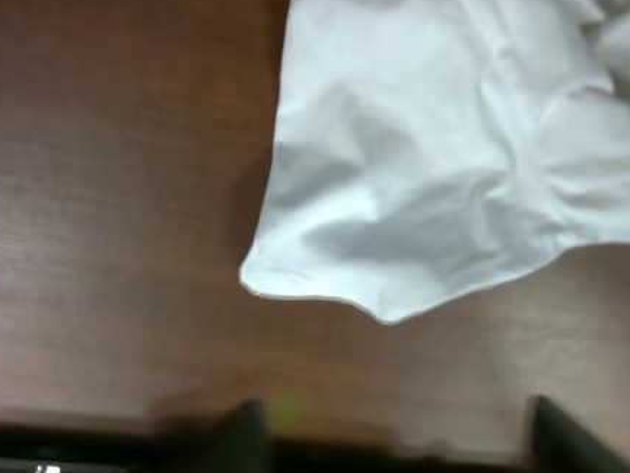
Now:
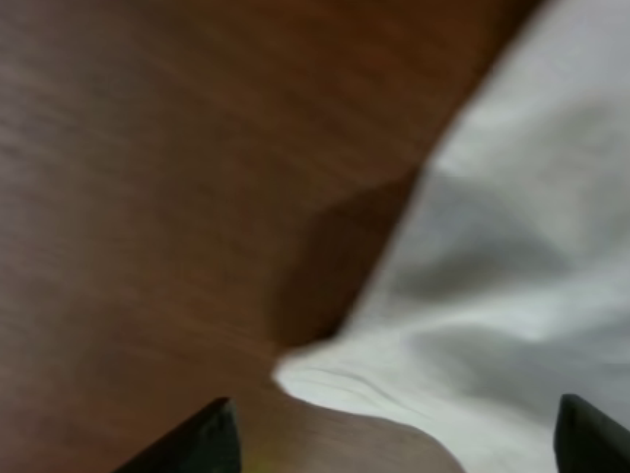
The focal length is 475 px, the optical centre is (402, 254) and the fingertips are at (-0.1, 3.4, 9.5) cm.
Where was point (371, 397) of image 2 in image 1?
[298, 280]
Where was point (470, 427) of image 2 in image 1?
[357, 281]
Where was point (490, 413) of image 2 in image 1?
[360, 267]
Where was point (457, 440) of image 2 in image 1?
[355, 294]
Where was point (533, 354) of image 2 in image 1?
[377, 227]
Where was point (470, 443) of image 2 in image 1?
[363, 293]
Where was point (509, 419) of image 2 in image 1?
[371, 267]
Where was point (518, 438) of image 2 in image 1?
[381, 277]
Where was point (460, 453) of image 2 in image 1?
[365, 303]
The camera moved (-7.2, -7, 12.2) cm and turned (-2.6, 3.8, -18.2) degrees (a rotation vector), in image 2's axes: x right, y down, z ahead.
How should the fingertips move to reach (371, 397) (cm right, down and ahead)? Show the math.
Same point in image 1: (298, 280)
Lens distortion: small
Without the rotation = (298, 280) rotated by (2.6, -3.8, 18.2) degrees = (265, 220)
Shift in y = 220 − 397 = -177 px
Pixels from centre = 220 − 254 = -34 px
Depth = (focal length × move down − pixels from centre × move ahead) ÷ shift = (475 × (-7) − (-34) × 12.2) ÷ (-177) = (-3325 − (-414.8)) ÷ (-177) = -2910.2 ÷ (-177) = 16.4 cm
Right of the camera = (x − centre x) × depth ÷ focal length = (371 − 402) × 16.4 ÷ 475 = -1.1 cm
Down from the camera = (y − centre y) × depth ÷ focal length = (397 − 254) × 16.4 ÷ 475 = 4.9 cm
Offset = (right, down, depth) − fingertips = (-1.1, 4.9, 16.4) − (-0.1, 3.4, 9.5) = (-1.0, 1.5, 6.9) cm
Between the fingers? no
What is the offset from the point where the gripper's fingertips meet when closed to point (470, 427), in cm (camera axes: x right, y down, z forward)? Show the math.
Same point in image 1: (357, 281)
Lens distortion: small
Without the rotation = (357, 281) rotated by (2.6, -3.8, 18.2) degrees = (323, 239)
Shift in y = 239 − 427 = -188 px
Pixels from centre = 239 − 254 = -15 px
Depth = (focal length × move down − pixels from centre × move ahead) ÷ shift = (475 × (-7) − (-15) × 12.2) ÷ (-188) = (-3325 − (-183)) ÷ (-188) = -3142 ÷ (-188) = 16.7 cm
Right of the camera = (x − centre x) × depth ÷ focal length = (470 − 402) × 16.7 ÷ 475 = 2.4 cm
Down from the camera = (y − centre y) × depth ÷ focal length = (427 − 254) × 16.7 ÷ 475 = 6.1 cm
Offset = (right, down, depth) − fingertips = (2.4, 6.1, 16.7) − (-0.1, 3.4, 9.5) = (2.5, 2.7, 7.2) cm
Between the fingers? no
